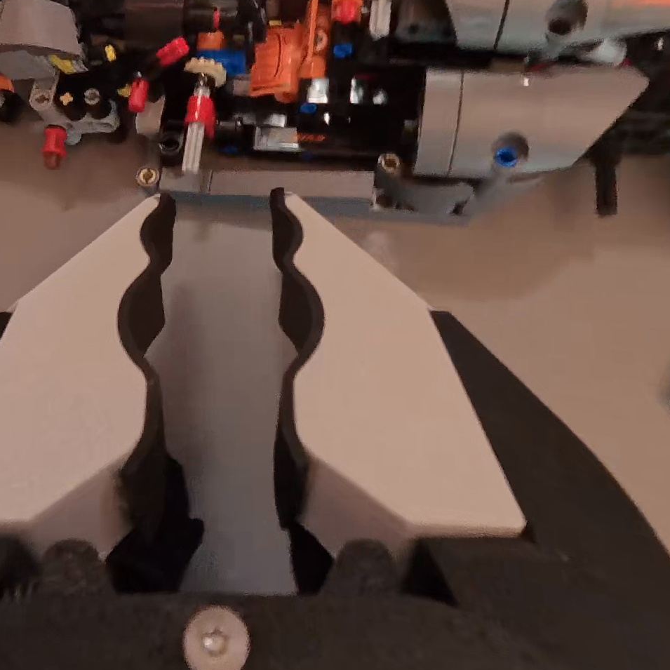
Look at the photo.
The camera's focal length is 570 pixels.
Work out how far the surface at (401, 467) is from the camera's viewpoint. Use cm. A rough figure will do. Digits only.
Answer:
8
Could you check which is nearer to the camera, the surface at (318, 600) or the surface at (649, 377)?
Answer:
surface at (318, 600)
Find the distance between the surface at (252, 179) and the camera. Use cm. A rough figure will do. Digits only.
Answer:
16
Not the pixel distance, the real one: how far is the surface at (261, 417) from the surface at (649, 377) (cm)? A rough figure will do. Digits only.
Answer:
10
